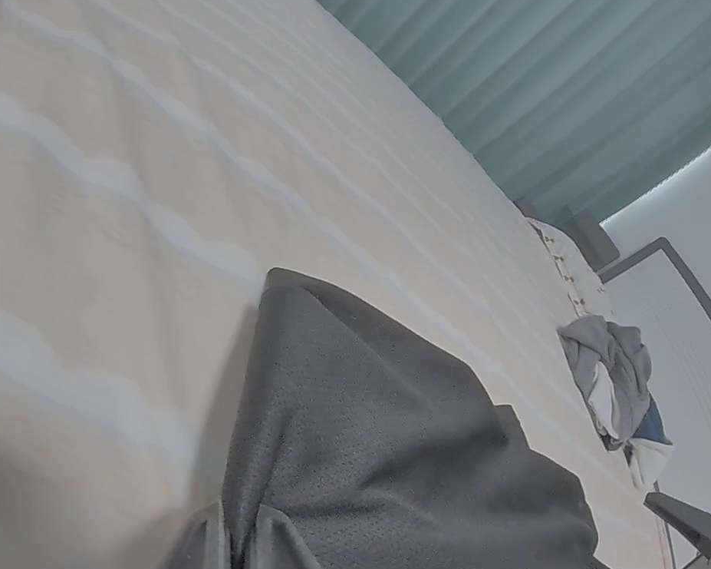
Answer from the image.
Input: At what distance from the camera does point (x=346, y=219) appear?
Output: About 10.1in from the camera.
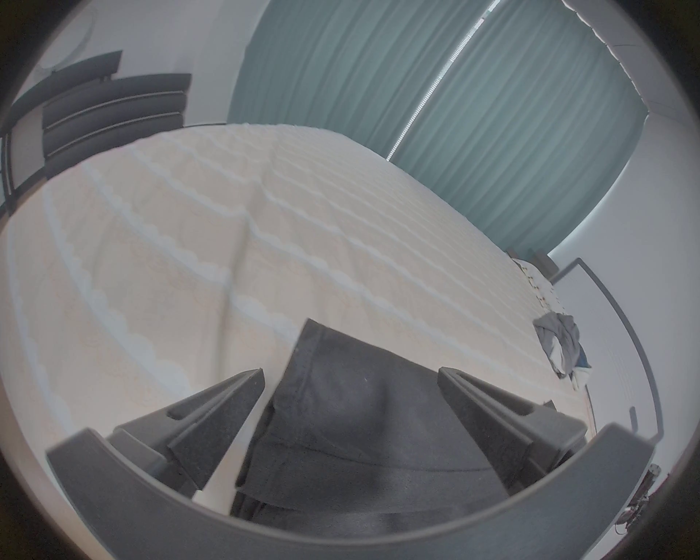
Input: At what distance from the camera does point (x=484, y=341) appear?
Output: About 10.2in from the camera.
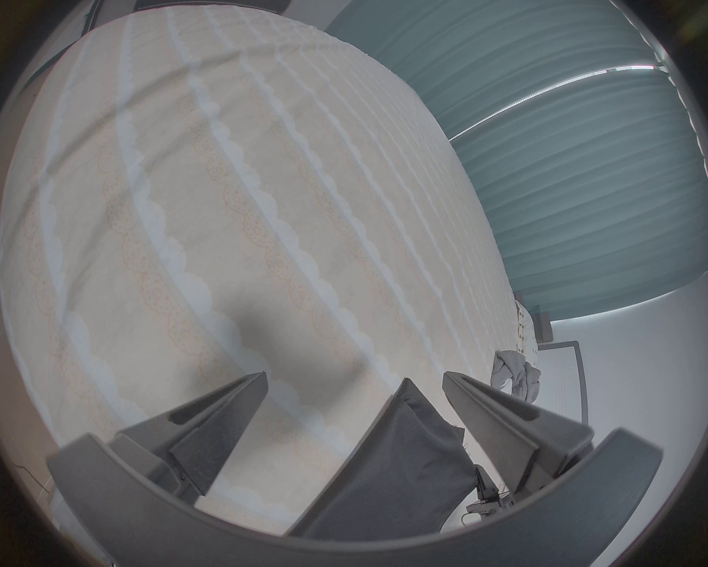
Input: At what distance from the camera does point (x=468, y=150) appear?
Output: About 41.1in from the camera.
